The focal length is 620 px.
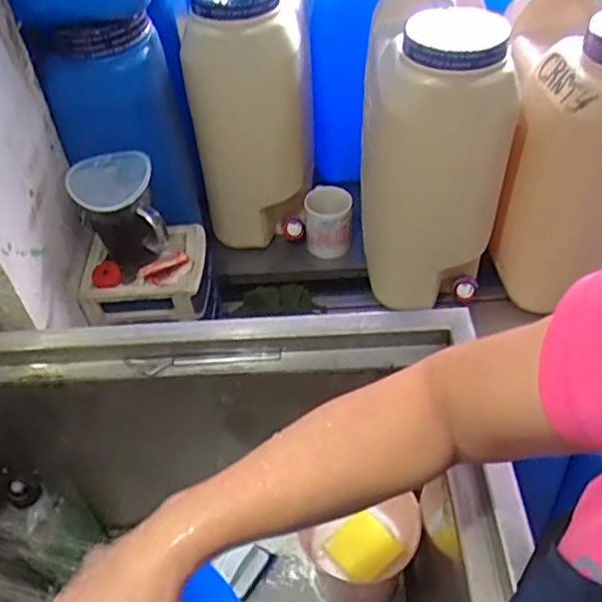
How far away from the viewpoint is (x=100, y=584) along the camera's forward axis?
368mm

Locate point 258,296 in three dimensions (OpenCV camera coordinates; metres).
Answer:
(-0.069, -0.007, 1.002)

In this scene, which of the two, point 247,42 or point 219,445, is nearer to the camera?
point 247,42

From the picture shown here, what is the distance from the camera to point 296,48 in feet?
2.959

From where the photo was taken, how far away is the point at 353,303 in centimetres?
105.6

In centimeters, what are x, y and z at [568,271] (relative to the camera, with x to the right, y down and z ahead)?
(41.9, -4.6, 96.9)

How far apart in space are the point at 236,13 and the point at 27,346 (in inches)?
19.70

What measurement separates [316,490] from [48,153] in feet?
2.001

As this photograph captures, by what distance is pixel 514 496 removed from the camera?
1.654 feet

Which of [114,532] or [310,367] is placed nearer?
[310,367]

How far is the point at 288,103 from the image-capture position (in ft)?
3.093

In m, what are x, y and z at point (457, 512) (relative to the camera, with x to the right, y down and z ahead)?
(0.139, 0.188, 0.549)

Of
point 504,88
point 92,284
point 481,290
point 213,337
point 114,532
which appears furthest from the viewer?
point 481,290

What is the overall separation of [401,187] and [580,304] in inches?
31.30

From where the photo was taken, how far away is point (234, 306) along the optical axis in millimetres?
1037

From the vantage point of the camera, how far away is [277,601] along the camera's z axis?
2.873ft

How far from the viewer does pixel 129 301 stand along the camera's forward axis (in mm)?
868

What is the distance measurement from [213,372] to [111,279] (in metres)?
0.282

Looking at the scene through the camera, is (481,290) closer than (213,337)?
No

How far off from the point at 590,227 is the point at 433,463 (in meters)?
0.644

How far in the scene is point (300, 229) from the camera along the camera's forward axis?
1.128 meters

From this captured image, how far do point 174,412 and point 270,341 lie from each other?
40.6 cm

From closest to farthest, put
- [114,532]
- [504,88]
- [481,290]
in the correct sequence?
[504,88] < [114,532] < [481,290]
